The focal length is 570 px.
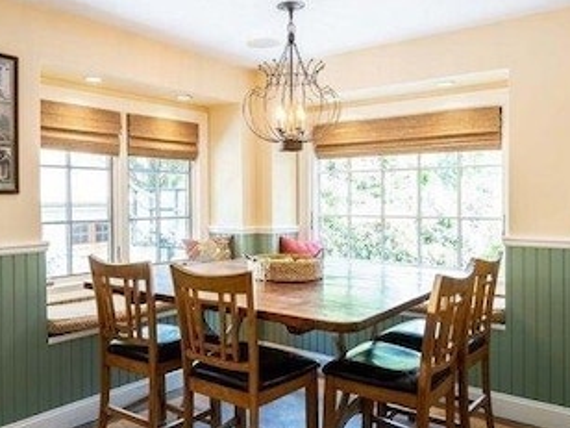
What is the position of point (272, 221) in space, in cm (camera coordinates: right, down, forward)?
(-12, 5, 456)

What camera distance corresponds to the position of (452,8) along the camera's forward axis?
3.26m

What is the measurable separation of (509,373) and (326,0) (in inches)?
92.7

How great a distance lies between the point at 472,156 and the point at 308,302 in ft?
6.68

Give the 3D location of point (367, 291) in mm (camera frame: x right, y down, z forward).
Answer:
(372, 364, 2800)

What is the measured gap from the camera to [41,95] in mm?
3367

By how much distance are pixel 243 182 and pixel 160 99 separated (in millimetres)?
902

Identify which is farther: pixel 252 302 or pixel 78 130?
pixel 78 130

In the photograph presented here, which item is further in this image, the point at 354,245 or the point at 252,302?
the point at 354,245

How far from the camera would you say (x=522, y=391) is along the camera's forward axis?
3506 mm

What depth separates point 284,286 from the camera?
9.70 feet

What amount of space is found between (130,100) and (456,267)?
8.31 ft

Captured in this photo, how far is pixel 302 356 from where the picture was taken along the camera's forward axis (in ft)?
8.54

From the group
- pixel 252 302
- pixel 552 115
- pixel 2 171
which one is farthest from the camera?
pixel 552 115

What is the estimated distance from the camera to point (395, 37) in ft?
12.4

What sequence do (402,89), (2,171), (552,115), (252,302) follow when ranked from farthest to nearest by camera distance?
1. (402,89)
2. (552,115)
3. (2,171)
4. (252,302)

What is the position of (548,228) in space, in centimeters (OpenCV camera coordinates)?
(144, 8, 343)

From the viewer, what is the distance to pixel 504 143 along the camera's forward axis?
383cm

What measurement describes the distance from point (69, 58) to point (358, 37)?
5.96 feet

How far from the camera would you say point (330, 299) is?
2611 mm

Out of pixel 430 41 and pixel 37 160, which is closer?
pixel 37 160

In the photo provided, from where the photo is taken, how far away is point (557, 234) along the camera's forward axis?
3.41 m

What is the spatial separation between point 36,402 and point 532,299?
9.20 ft
